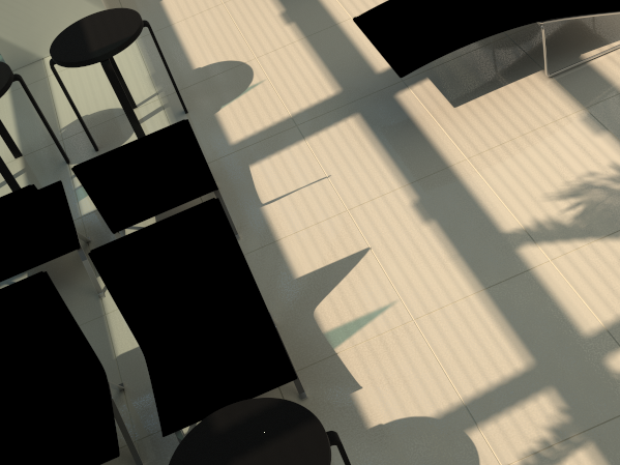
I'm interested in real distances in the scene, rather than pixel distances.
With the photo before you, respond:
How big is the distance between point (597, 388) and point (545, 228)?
4.05 feet

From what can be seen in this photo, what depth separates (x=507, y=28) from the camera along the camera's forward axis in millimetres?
6026

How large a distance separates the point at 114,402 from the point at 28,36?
190 inches

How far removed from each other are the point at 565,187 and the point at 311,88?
7.71ft

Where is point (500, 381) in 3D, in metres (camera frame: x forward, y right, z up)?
(4.42, 0.95, -0.73)

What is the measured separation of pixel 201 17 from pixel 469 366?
16.2 feet

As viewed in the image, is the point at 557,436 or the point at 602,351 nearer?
the point at 557,436

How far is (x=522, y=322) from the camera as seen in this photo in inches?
185

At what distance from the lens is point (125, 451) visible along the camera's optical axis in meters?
4.77

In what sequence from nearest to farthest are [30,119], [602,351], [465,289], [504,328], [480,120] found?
[602,351]
[504,328]
[465,289]
[480,120]
[30,119]

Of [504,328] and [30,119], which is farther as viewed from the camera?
[30,119]

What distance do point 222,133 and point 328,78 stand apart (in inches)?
35.3

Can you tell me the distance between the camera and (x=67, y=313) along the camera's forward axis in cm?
474

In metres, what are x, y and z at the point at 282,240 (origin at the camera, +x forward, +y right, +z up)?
(5.79, -0.17, -0.06)

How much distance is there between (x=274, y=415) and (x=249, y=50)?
15.4 feet

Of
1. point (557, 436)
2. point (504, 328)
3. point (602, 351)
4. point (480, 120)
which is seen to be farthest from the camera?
point (480, 120)

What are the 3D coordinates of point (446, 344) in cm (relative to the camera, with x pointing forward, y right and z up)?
(472, 72, -58)

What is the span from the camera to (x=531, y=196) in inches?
214

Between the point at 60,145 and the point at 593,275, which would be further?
the point at 60,145

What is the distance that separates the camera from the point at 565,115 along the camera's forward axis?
5.96 meters

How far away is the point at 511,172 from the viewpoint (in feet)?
18.6

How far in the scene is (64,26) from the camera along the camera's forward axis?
28.4ft

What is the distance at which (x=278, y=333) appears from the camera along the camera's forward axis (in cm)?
478
